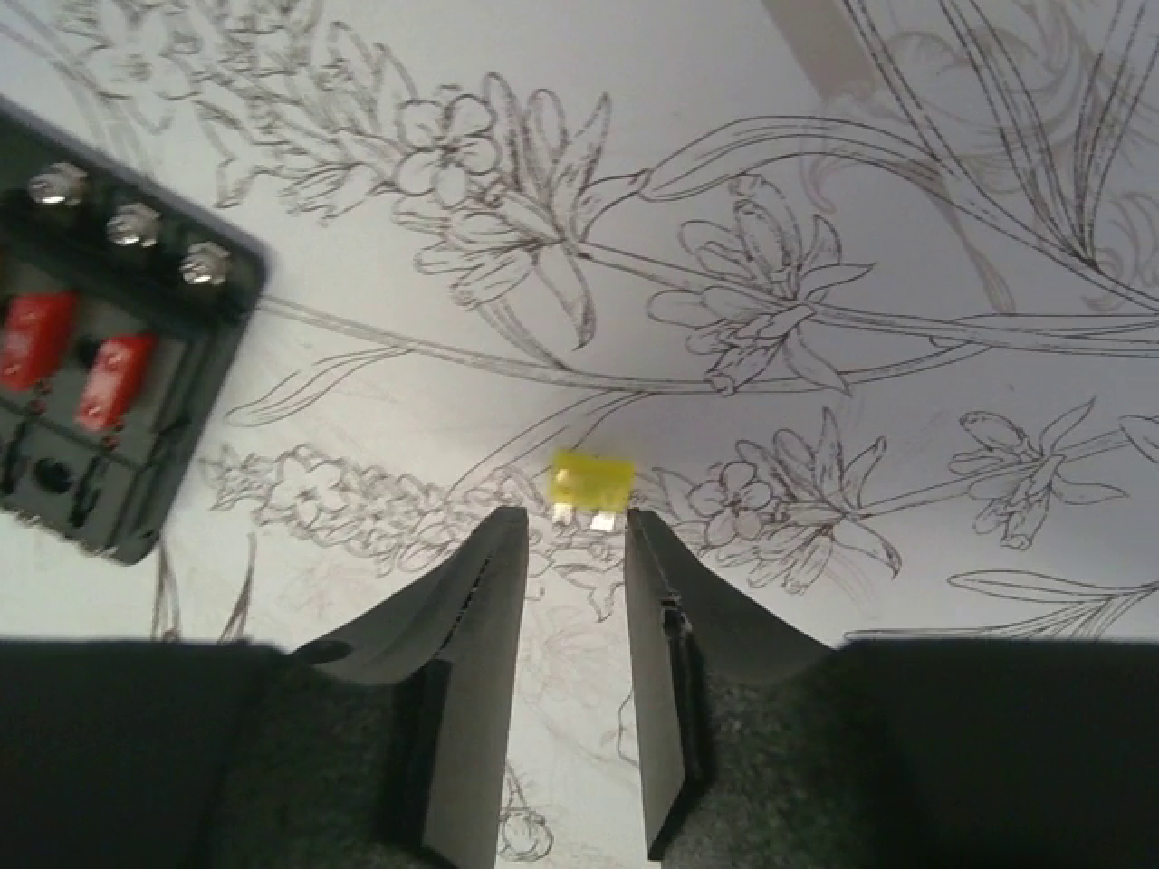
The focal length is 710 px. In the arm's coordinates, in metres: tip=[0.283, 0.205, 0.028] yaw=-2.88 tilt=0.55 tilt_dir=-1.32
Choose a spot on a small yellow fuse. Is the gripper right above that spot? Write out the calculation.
Small yellow fuse: pixel (593, 484)
Where the gripper would land: (560, 488)
Offset right in the image ~ 0.008 m
Offset up in the image ~ 0.001 m
Image right, in the arm's axes = (cos(yaw), sin(yaw)) = (cos(-2.88), sin(-2.88)) = (-0.966, -0.259)
Image up, in the arm's axes = (-sin(yaw), cos(yaw)) = (0.259, -0.966)
Move = offset right * image right + offset up * image up = 0.008 * (-0.966, -0.259) + 0.001 * (0.259, -0.966) = (-0.007, -0.003) m
New position = tip + move = (0.283, 0.205) + (-0.007, -0.003) = (0.276, 0.202) m
Distance to move = sqrt((-0.007)**2 + (-0.003)**2) = 0.008 m
Lined up (within 0.02 m)? 0.008 < 0.02, so yes
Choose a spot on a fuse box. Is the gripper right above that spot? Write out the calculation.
Fuse box: pixel (131, 290)
Where the gripper would land: (560, 488)
Offset right in the image ~ -0.082 m
Offset up in the image ~ 0.049 m
Image right, in the arm's axes = (cos(yaw), sin(yaw)) = (cos(-2.88), sin(-2.88)) = (-0.966, -0.259)
Image up, in the arm's axes = (-sin(yaw), cos(yaw)) = (0.259, -0.966)
Move = offset right * image right + offset up * image up = -0.082 * (-0.966, -0.259) + 0.049 * (0.259, -0.966) = (0.092, -0.026) m
New position = tip + move = (0.283, 0.205) + (0.092, -0.026) = (0.375, 0.179) m
Distance to move = sqrt(0.092**2 + (-0.026)**2) = 0.096 m
Lined up (within 0.02 m)? 0.096 >= 0.02, so no
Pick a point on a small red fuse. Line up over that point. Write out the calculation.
Small red fuse: pixel (122, 357)
Where the gripper would land: (560, 488)
Offset right in the image ~ -0.079 m
Offset up in the image ~ 0.038 m
Image right, in the arm's axes = (cos(yaw), sin(yaw)) = (cos(-2.88), sin(-2.88)) = (-0.966, -0.259)
Image up, in the arm's axes = (-sin(yaw), cos(yaw)) = (0.259, -0.966)
Move = offset right * image right + offset up * image up = -0.079 * (-0.966, -0.259) + 0.038 * (0.259, -0.966) = (0.086, -0.016) m
New position = tip + move = (0.283, 0.205) + (0.086, -0.016) = (0.369, 0.189) m
Distance to move = sqrt(0.086**2 + (-0.016)**2) = 0.087 m
Lined up before moving (within 0.02 m)? 0.087 >= 0.02, so no
